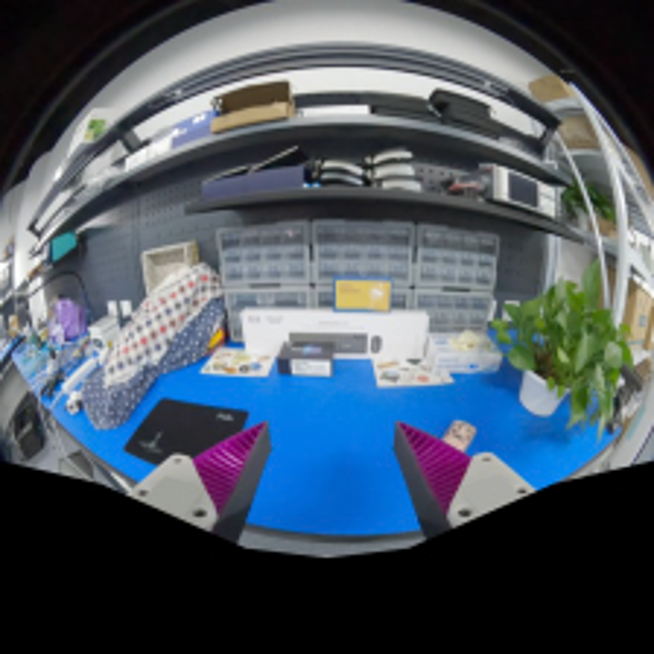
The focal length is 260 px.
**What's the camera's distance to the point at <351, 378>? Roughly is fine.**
About 656 mm.

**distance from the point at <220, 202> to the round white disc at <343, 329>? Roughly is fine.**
I don't see any round white disc in this image.

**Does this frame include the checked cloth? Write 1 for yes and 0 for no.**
1

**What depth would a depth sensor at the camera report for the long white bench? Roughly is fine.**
I can't tell, because I don't see any long white bench.

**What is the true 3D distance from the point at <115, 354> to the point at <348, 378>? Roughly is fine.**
About 690 mm.

